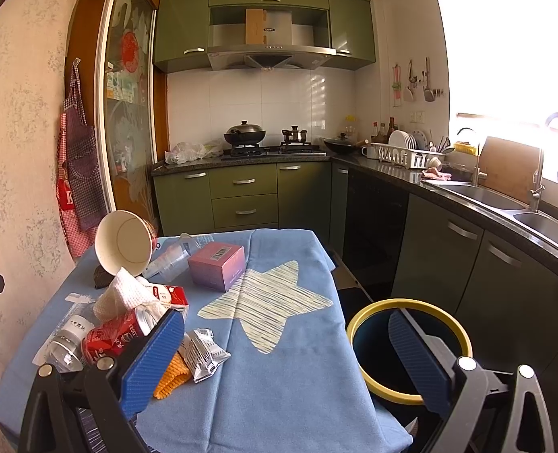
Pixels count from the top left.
- the point at (402, 236) depth value (millimetres): 992
- farther one between the point at (405, 262) and the point at (173, 64): point at (173, 64)
- spatial distance the point at (275, 328) to the point at (173, 64) (millimetres): 2046
- camera range to the point at (435, 138) (millimetres): 1274
- measured depth of the point at (275, 328) (millimetres): 335
- est. distance the point at (435, 138) to the point at (172, 233) (millimetres): 1934
- the point at (487, 227) distance from lens (millimetres): 525
